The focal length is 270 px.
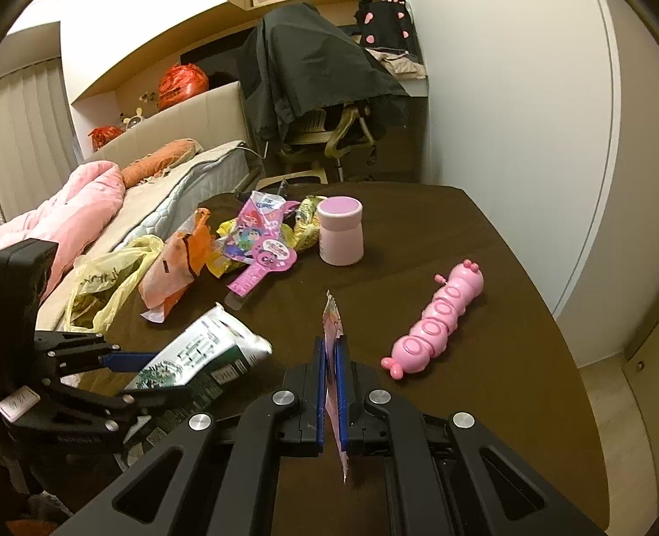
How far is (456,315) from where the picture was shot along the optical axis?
8.55 inches

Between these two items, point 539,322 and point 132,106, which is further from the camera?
point 132,106

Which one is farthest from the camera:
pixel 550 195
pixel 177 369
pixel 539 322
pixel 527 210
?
pixel 527 210

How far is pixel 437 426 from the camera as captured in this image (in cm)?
6.7

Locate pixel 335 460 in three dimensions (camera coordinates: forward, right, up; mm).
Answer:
(149, 4, -131)

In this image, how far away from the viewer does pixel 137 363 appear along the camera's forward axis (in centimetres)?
17.1

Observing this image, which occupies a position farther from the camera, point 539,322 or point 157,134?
point 157,134

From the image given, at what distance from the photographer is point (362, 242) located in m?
0.316

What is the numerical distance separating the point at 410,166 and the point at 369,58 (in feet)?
3.092

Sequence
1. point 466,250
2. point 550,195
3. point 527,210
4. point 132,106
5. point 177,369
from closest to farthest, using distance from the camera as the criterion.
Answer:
point 177,369 → point 466,250 → point 550,195 → point 527,210 → point 132,106

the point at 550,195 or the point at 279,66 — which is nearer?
the point at 550,195

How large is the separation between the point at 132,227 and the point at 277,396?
68.0 centimetres

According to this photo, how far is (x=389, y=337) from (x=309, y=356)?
0.241ft

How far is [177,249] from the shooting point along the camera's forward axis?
26.0cm

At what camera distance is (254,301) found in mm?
279

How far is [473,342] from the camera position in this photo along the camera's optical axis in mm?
215

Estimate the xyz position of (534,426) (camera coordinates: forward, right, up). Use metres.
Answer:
(0.137, 0.162, -0.123)

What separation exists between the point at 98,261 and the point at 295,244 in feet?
1.432

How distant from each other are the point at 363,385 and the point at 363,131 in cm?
118.3

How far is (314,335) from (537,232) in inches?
21.75

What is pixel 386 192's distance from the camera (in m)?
0.475

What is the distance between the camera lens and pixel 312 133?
1.092 meters

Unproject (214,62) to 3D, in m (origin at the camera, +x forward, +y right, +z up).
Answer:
(1.542, -0.920, 1.665)
